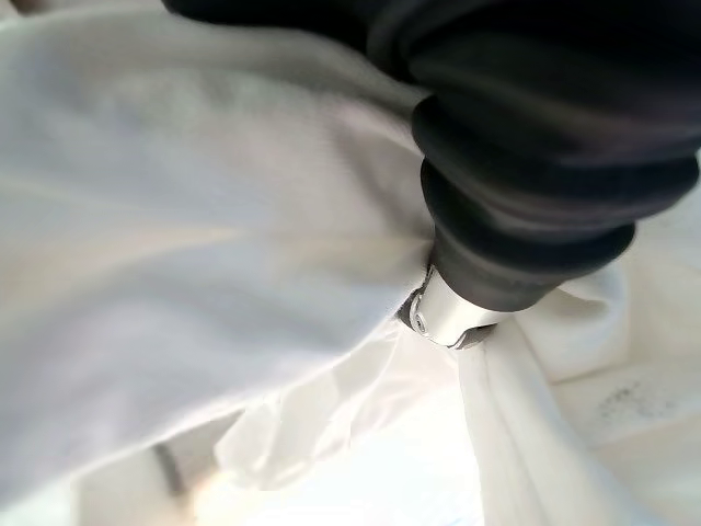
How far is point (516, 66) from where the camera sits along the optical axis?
58 mm

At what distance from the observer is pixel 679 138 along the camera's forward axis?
61 mm

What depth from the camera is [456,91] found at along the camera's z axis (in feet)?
0.23

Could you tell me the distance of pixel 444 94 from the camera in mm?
74

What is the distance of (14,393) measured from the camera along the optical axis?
0.11m

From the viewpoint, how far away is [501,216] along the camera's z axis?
0.09 metres

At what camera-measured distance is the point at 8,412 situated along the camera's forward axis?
108 millimetres

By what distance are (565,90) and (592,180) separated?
2.5 cm

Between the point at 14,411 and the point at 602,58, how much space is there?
17.5 cm

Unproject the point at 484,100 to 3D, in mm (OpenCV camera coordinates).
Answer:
(25, -36, 67)

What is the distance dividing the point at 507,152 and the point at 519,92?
1.5cm

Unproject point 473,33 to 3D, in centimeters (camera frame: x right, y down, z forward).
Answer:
(2.0, -4.4, 6.1)

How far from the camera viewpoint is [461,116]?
2.95 inches

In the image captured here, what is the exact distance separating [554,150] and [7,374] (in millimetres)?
165

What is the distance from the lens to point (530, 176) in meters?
0.07

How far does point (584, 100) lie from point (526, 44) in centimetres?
1.3

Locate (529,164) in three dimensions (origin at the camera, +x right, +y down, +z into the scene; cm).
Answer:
(3.6, -2.5, 7.3)
